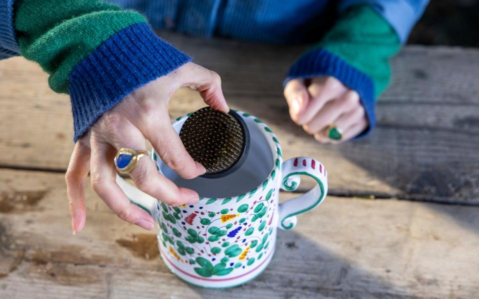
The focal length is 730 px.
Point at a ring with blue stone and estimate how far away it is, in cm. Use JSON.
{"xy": [127, 159], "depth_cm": 46.0}
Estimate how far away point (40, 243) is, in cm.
57.6
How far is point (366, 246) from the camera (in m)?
0.58
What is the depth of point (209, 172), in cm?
49.2
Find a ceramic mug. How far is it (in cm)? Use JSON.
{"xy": [232, 213], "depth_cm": 48.4}
